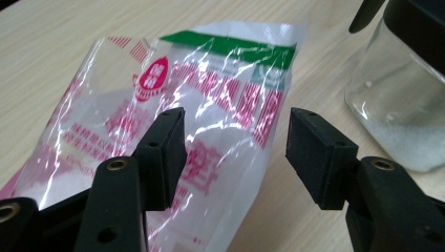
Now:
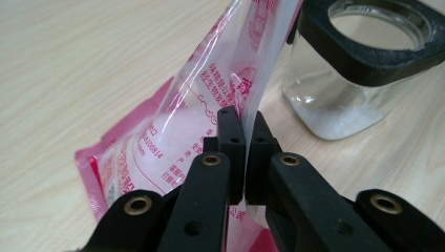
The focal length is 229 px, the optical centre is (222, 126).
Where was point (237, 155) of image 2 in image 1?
on the gripper
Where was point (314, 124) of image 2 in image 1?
[395, 148]
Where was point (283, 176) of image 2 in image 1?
on the gripper
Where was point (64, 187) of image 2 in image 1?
hidden
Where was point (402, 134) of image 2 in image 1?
out of view
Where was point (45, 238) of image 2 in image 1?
out of view
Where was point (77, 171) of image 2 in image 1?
hidden
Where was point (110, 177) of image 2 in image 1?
hidden
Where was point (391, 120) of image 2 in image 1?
out of view
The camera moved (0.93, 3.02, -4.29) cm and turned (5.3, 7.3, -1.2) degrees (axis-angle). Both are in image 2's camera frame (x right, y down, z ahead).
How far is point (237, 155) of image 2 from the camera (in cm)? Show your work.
Match in image 1: it moves with the camera, so can't triangulate
Depth by eye ≈ 8.2 cm
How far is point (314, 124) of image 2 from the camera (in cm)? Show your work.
Match in image 1: (395, 148)
Lens distortion: small
Corrected for the turn = (395, 148) rotated by (-5.3, -7.3, 1.2) degrees = (354, 170)
Disparity in y = 170 − 124 = 46 px
Pixels from centre = 170 − 126 = 44 px
Depth = (focal length × move down − pixels from centre × move ahead) ÷ disparity = (229 × 3.02 − 44 × (-4.29)) ÷ 46 = (691.58 − (-188.76)) ÷ 46 = 880.34 ÷ 46 = 19.1 cm
